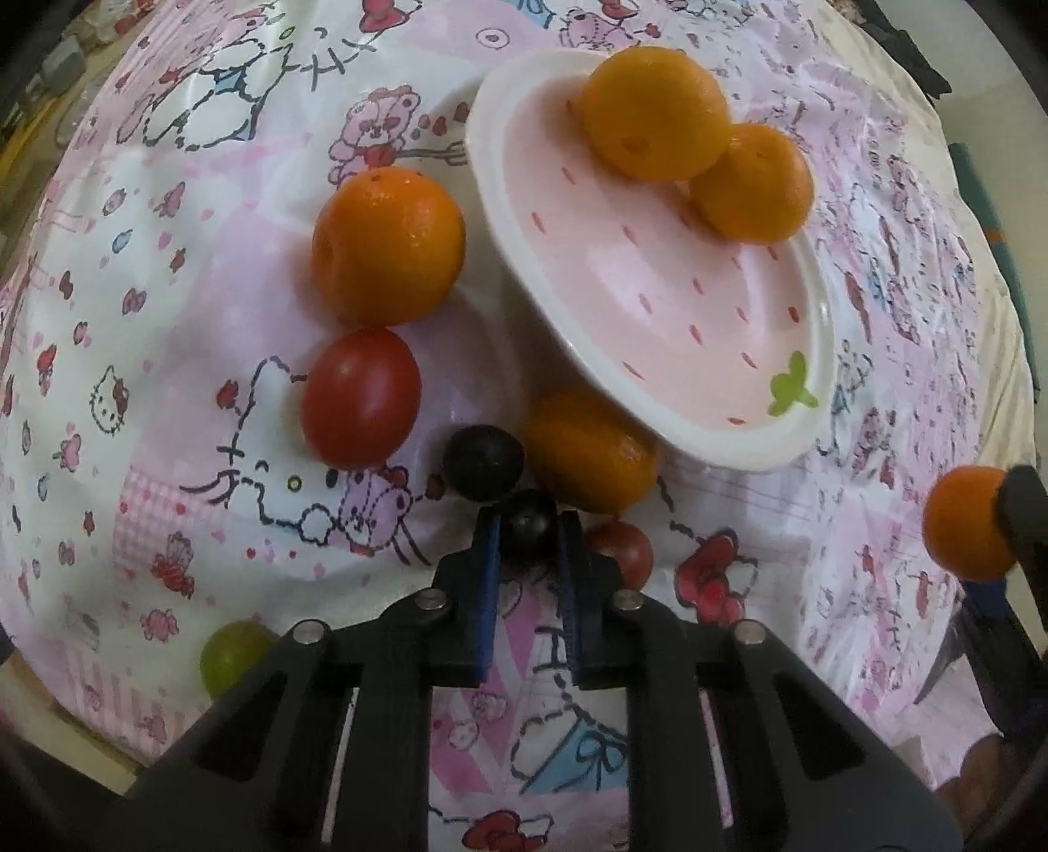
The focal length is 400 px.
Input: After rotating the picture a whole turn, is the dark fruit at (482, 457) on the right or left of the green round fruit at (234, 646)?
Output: right
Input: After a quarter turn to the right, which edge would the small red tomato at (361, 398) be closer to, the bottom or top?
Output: top
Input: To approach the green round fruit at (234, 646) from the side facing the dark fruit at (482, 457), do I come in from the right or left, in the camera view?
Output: right
